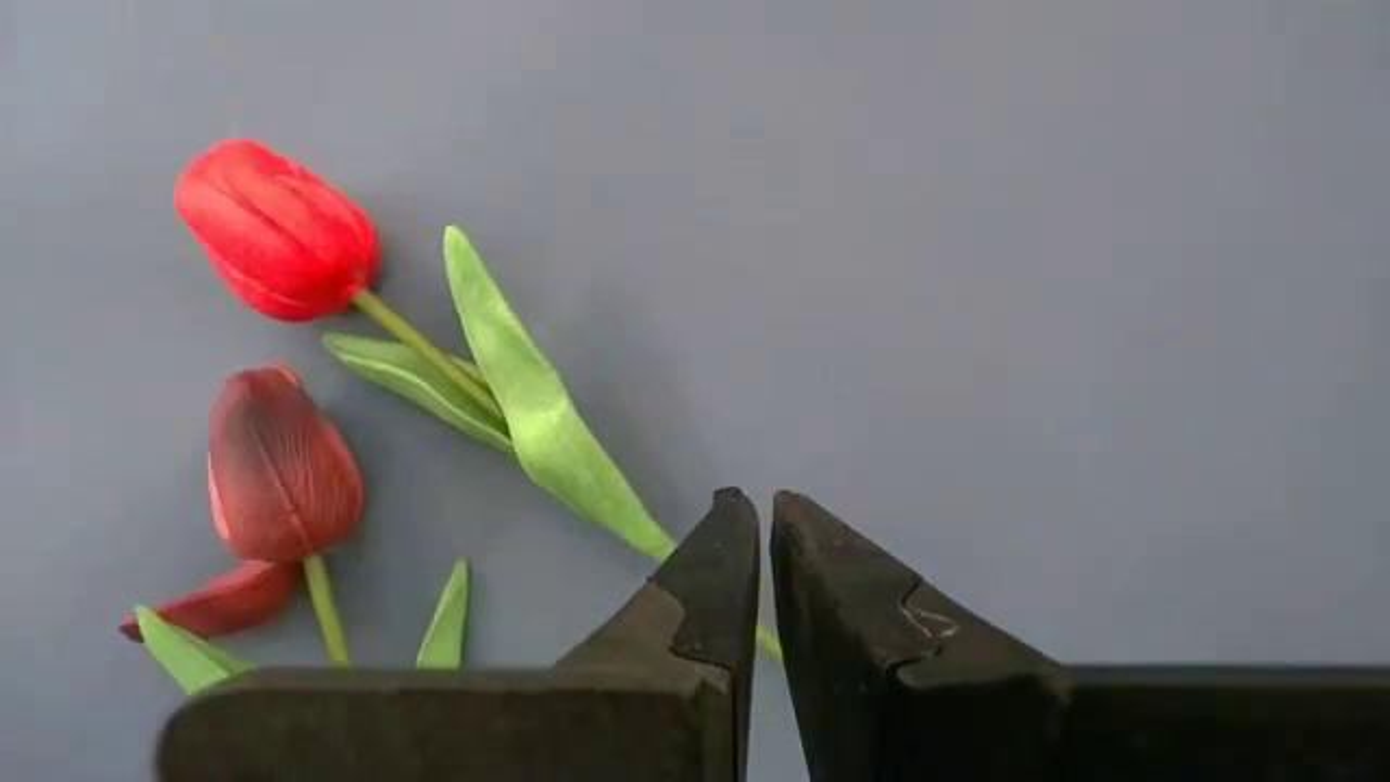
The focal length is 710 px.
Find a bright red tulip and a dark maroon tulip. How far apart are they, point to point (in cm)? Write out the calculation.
Bright red tulip: at (276, 229), depth ≈ 16.0 cm
Dark maroon tulip: at (279, 463), depth ≈ 16.1 cm
Gap in the image plane ≈ 5.4 cm
Depth gap = 16.1 - 16.0 = 0.1 cm
Total distance = √(gap in the image plane² + depth gap²) = √(5.4² + 0.1²) = 5.4 cm
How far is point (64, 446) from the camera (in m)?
0.183
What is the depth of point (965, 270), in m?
0.198
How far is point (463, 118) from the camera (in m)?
0.195
